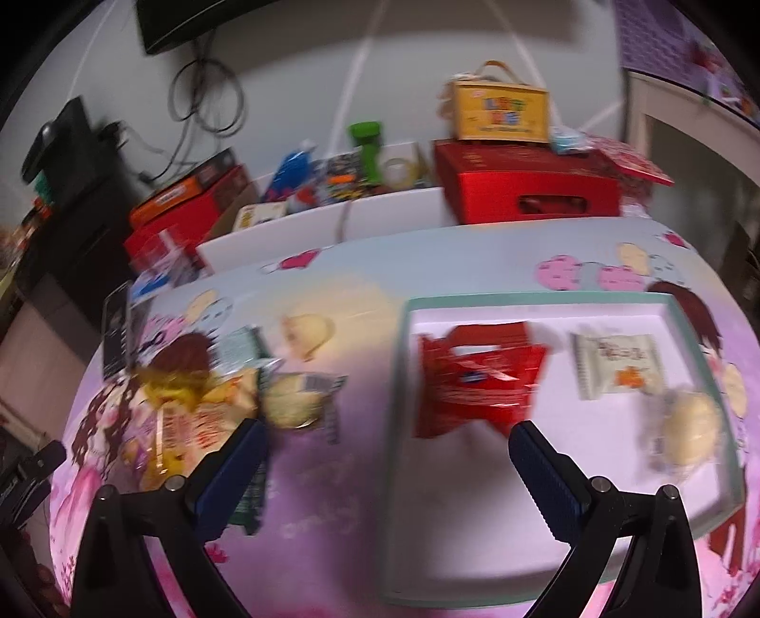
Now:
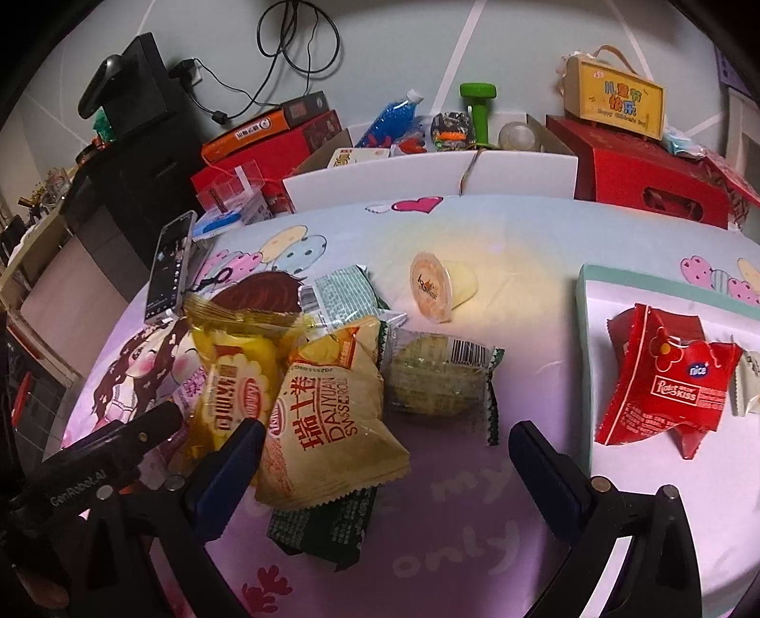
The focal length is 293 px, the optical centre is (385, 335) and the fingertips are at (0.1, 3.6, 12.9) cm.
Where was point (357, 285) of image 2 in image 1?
[245, 342]
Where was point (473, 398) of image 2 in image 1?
[318, 414]
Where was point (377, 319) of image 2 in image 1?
[255, 368]
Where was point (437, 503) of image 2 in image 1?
[304, 487]
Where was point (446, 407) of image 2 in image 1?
[299, 422]
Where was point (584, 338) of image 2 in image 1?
[401, 360]
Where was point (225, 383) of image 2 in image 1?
[166, 421]
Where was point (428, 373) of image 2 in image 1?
[286, 401]
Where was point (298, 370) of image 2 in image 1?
[202, 407]
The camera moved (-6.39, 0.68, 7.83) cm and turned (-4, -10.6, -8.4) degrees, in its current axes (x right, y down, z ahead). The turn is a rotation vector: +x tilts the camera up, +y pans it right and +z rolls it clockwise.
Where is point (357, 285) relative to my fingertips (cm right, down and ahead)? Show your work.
Same point in image 1: (245, 342)
Lens distortion: too large to triangulate
Depth by eye ≈ 20.0 cm
Right of the camera = (x − centre x) × depth / focal length = (357 − 385) × 20.0 / 293 = -1.9 cm
Down from the camera = (y − centre y) × depth / focal length = (285 − 335) × 20.0 / 293 = -3.4 cm
From the fingertips = (right, down, depth) − fingertips = (-1.9, -3.4, 20.0) − (0.1, 3.6, 12.9) = (-2.0, -7.0, 7.1) cm
Would closing now pinch that exact spot? no
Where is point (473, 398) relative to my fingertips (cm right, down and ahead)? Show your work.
Same point in image 1: (318, 414)
Lens distortion: too large to triangulate
Depth by eye ≈ 14.3 cm
Right of the camera ≈ 4.6 cm
Down from the camera ≈ 3.2 cm
From the fingertips = (right, down, depth) − fingertips = (4.6, 3.2, 14.3) − (0.1, 3.6, 12.9) = (4.5, -0.4, 1.4) cm
Would closing now pinch that exact spot? maybe
